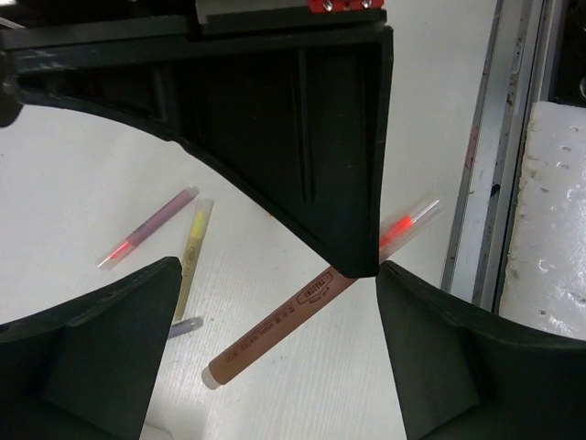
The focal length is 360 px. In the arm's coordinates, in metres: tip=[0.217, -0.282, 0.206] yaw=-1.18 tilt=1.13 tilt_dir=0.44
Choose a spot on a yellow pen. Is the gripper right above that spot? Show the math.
Yellow pen: at (204, 205)
Where the gripper would land: (302, 293)
Error right in the image ≈ -0.096 m
Error up in the image ≈ 0.084 m
Image right, in the arm's axes = (cos(yaw), sin(yaw)) = (cos(-1.18), sin(-1.18)) = (0.381, -0.925)
Image up, in the arm's axes = (-sin(yaw), cos(yaw)) = (0.925, 0.381)
Move = error right × image right + error up × image up = -0.096 × (0.381, -0.925) + 0.084 × (0.925, 0.381) = (0.041, 0.121) m
Goal = tip + move = (0.217, -0.282) + (0.041, 0.121) = (0.258, -0.161) m
Length of the move = √(0.041² + 0.121²) = 0.128 m
Lined up (within 0.02 m)? 0.128 ≥ 0.02, so no
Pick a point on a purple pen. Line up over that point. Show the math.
Purple pen: at (188, 194)
Where the gripper would land: (302, 293)
Error right in the image ≈ -0.114 m
Error up in the image ≈ 0.096 m
Image right, in the arm's axes = (cos(yaw), sin(yaw)) = (cos(-1.18), sin(-1.18)) = (0.381, -0.925)
Image up, in the arm's axes = (-sin(yaw), cos(yaw)) = (0.925, 0.381)
Move = error right × image right + error up × image up = -0.114 × (0.381, -0.925) + 0.096 × (0.925, 0.381) = (0.045, 0.142) m
Goal = tip + move = (0.217, -0.282) + (0.045, 0.142) = (0.262, -0.140) m
Length of the move = √(0.045² + 0.142²) = 0.149 m
Lined up before moving (within 0.02 m)? 0.149 ≥ 0.02, so no
